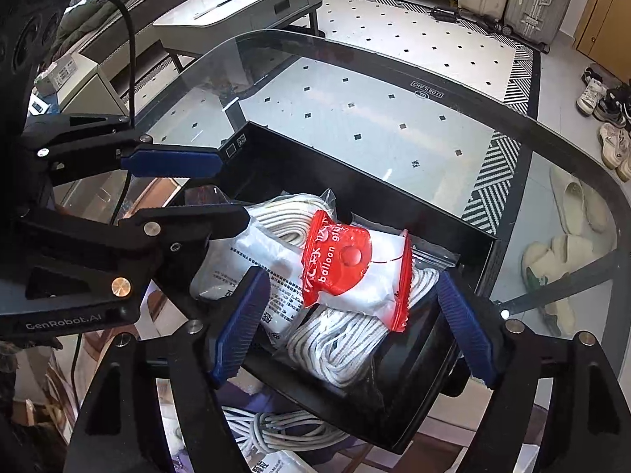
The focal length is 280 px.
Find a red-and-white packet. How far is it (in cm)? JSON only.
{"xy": [354, 268], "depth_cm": 14.5}
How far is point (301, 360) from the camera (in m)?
0.145
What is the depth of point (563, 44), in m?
1.280
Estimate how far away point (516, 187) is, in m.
0.708
